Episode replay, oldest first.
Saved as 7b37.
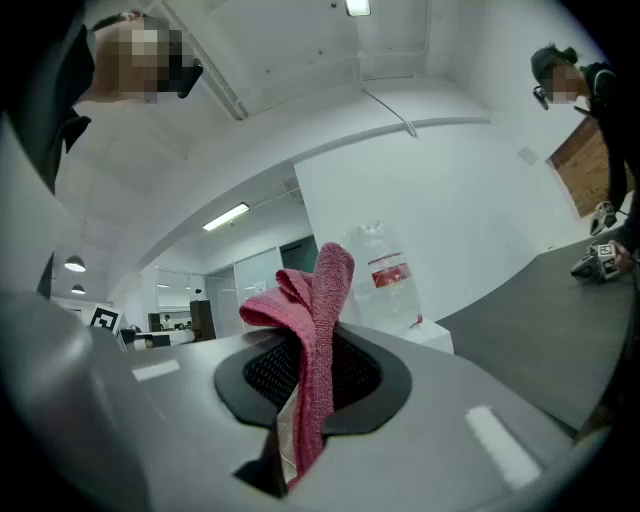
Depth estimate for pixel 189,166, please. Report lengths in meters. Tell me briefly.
About 1.49 m from the camera.

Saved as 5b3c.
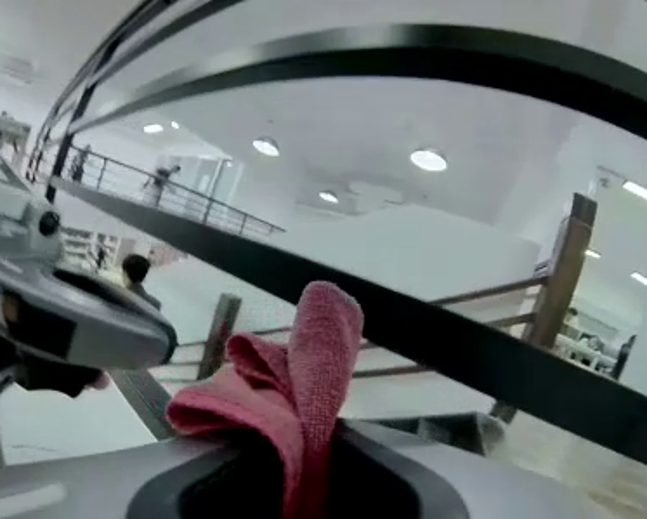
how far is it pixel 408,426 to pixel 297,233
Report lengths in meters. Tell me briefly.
Roughly 1.36 m.

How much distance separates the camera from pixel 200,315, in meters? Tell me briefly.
That's 2.10 m.

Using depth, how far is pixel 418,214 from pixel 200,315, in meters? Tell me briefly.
That's roughly 1.89 m.

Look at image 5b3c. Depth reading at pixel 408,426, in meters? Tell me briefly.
It's 1.09 m away.

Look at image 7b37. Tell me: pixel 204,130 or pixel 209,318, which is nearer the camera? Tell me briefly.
Pixel 209,318 is closest.

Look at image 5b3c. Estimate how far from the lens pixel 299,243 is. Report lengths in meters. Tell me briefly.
Close to 1.77 m.

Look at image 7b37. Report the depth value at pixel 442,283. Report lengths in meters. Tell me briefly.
0.69 m or so.

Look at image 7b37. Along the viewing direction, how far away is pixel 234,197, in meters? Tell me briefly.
That's 1.22 m.

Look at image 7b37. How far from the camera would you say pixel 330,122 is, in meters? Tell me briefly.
Somewhere near 1.03 m.

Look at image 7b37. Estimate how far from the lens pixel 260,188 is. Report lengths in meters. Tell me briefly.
About 1.23 m from the camera.

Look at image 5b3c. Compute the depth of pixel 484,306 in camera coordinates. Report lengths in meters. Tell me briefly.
It's about 1.18 m away.

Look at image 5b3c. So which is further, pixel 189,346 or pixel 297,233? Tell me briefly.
That would be pixel 189,346.

